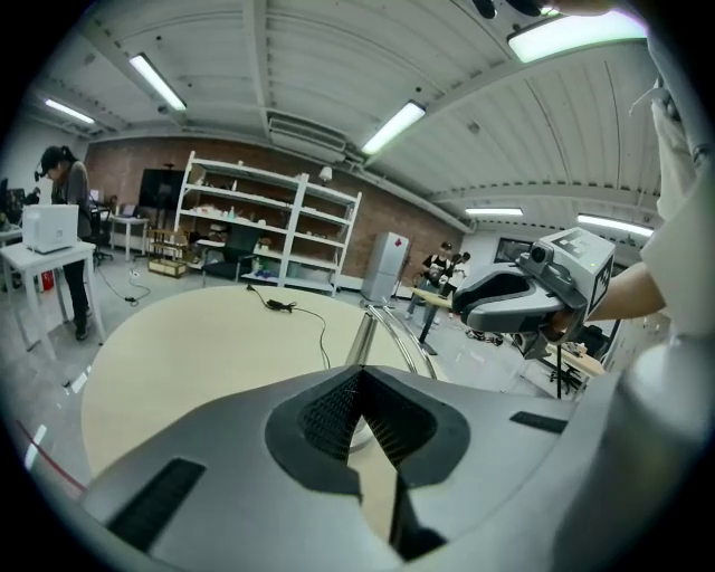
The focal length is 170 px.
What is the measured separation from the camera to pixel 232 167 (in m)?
1.876

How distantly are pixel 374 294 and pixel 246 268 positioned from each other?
7.975ft

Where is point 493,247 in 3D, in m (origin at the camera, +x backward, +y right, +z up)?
(-4.062, 3.837, 1.042)

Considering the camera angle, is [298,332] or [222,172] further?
[222,172]

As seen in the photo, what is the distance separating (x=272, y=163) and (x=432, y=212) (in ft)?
12.498

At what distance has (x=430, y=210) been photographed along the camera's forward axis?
3.869 meters

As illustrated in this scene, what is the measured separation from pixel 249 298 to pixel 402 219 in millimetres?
3929

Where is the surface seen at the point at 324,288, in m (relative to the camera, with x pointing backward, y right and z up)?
(-3.105, -0.656, -0.097)

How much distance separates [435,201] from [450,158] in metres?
1.583

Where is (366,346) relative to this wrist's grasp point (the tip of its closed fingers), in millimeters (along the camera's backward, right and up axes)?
(-115, 2, -34)

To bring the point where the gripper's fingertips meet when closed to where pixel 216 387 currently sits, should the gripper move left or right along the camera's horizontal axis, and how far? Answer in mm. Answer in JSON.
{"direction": "left", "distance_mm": 287}

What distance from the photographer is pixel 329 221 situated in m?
3.174

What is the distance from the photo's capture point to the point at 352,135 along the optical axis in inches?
88.10

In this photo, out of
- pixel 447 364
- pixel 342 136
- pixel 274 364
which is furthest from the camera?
pixel 342 136

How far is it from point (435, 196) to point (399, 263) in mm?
1951

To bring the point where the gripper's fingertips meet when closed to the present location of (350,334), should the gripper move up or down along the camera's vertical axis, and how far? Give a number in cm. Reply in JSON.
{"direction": "down", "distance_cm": 13.1}

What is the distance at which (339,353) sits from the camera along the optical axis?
1.543 ft

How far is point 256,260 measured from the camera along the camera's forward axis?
8.501 feet

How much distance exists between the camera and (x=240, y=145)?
2.205 m

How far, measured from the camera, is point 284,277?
8.770ft

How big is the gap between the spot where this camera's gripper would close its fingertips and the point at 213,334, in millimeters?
487

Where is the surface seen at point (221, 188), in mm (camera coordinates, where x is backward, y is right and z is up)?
(-2022, -2187, 1517)

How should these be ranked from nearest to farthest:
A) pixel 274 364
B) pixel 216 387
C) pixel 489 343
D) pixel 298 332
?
pixel 216 387
pixel 274 364
pixel 298 332
pixel 489 343

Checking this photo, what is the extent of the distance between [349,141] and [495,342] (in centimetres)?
492.1

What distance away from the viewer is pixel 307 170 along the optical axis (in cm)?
281.8

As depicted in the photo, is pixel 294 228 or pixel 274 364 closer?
pixel 274 364
